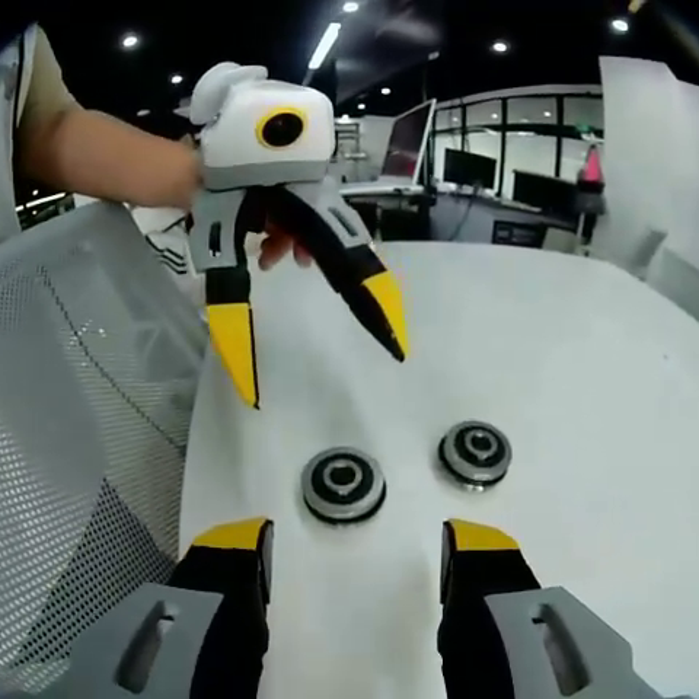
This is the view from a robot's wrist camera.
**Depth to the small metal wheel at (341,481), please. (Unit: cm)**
About 14.6 cm.

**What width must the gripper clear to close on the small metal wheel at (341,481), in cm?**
About 4.2 cm.

